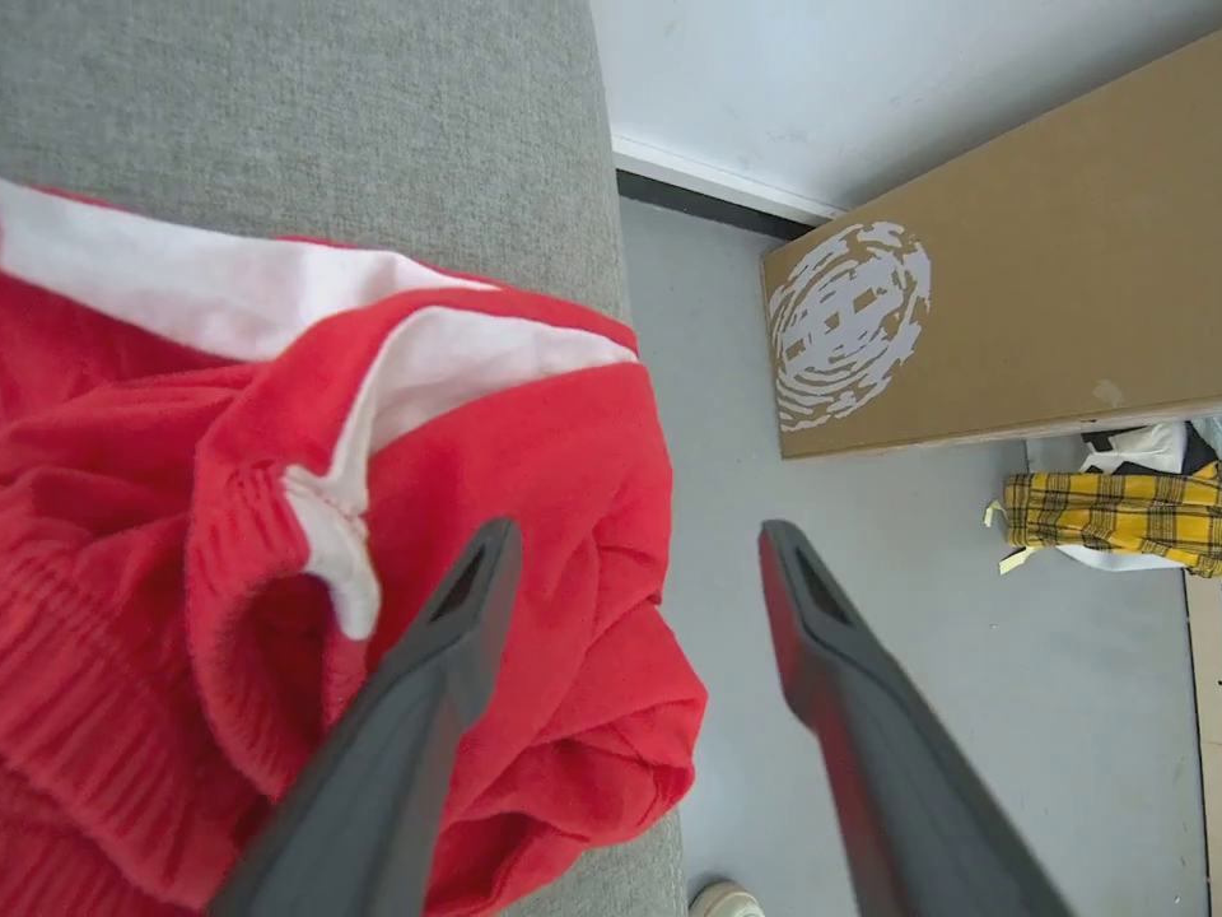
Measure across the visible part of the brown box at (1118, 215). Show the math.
Physical size ≈ 25.3 cm
Opposite edges: (1104, 87), (1141, 421)
Apparent size = √((1141 - 1104)² + (421 - 87)²) = 336 px
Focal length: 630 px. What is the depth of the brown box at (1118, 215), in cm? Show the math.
Depth = focal length · physical size / apparent size = 630 · 25.3 / 336 = 47.4 cm
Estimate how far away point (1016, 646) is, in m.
0.928
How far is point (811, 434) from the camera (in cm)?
69.5
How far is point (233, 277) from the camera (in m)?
0.128
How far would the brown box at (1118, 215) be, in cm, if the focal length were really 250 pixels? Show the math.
Depth = focal length · physical size / apparent size = 250 · 25.3 / 336 = 18.8 cm
